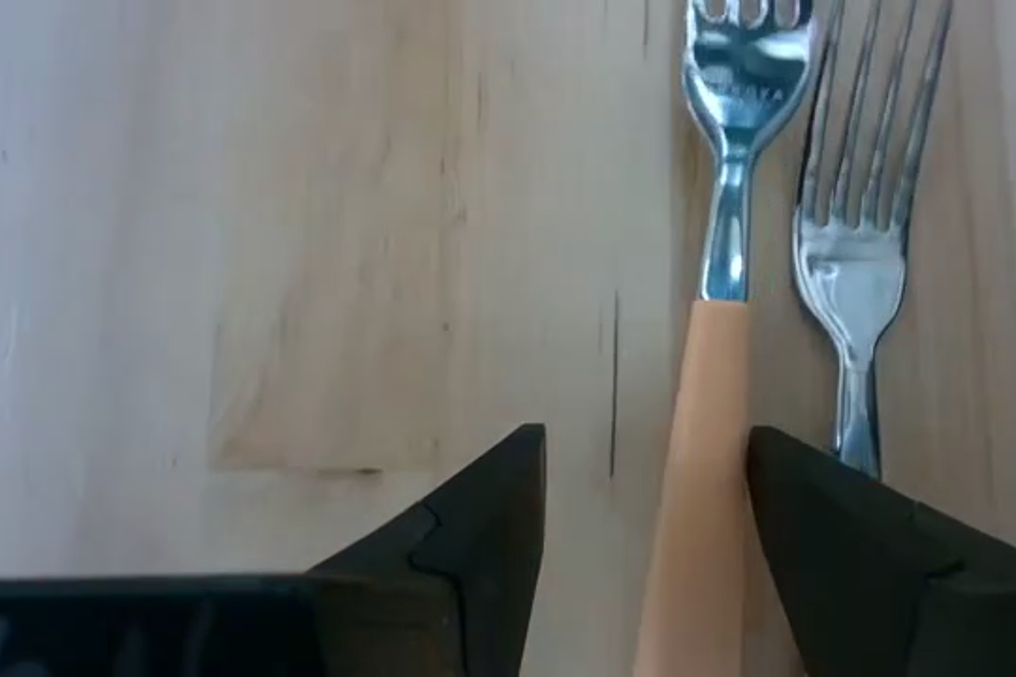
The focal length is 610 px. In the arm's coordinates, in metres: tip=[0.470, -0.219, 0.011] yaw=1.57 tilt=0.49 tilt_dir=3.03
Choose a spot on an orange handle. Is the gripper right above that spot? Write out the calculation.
Orange handle: at (691, 627)
Spot straight below the gripper: (643, 448)
Error right in the image ≈ 0.008 m
Error up in the image ≈ -0.031 m
Image right, in the arm's axes = (cos(yaw), sin(yaw)) = (cos(1.57), sin(1.57)) = (0.001, 1.000)
Image up, in the arm's axes = (-sin(yaw), cos(yaw)) = (-1.000, 0.001)
Move = error right × image right + error up × image up = 0.008 × (0.001, 1.000) + (-0.031) × (-1.000, 0.001) = (0.031, 0.008) m
Goal = tip + move = (0.470, -0.219) + (0.031, 0.008) = (0.501, -0.211) m
Distance to move = √(0.031² + 0.008²) = 0.032 m
Lined up (within 0.02 m)? 0.032 ≥ 0.02, so no
